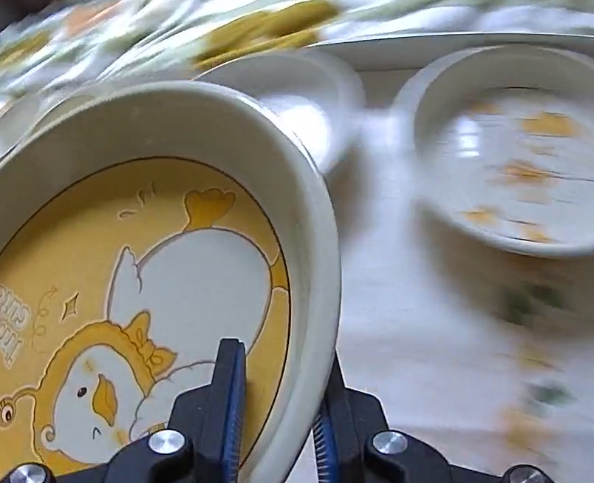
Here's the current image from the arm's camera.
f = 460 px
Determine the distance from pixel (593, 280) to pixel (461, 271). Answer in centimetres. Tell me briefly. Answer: Just about 7.8 cm.
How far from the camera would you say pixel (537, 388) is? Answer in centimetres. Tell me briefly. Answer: 19.4 cm from the camera.
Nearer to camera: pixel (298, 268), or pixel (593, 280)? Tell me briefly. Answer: Pixel (298, 268) is nearer the lens.
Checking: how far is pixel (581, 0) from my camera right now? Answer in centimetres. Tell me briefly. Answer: Roughly 59.7 cm.
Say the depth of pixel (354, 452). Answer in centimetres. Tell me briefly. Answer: Roughly 7.6 cm from the viewpoint.
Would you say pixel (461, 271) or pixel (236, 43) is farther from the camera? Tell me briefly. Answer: I think pixel (236, 43).
